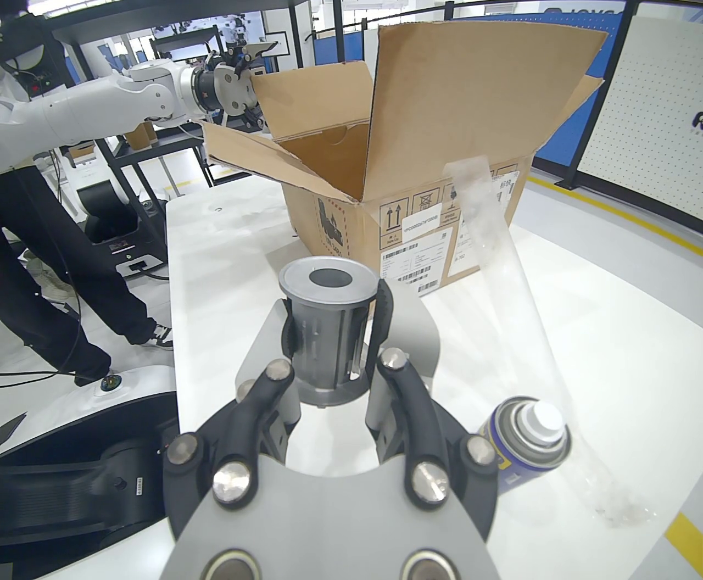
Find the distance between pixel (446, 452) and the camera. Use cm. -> From where the picture was taken, pixel (446, 452) is about 6.2 centimetres away.
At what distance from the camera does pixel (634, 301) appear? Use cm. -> The depth of pixel (634, 301) is 32.4 centimetres.
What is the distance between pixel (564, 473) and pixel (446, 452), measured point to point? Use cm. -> A straight line from pixel (564, 473) to pixel (446, 452) would be 24.8 centimetres long.
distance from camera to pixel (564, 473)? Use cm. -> The depth of pixel (564, 473) is 21.2 centimetres.
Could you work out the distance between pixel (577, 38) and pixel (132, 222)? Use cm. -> The direct distance between pixel (577, 38) and pixel (132, 222) works out to 186.0 centimetres.
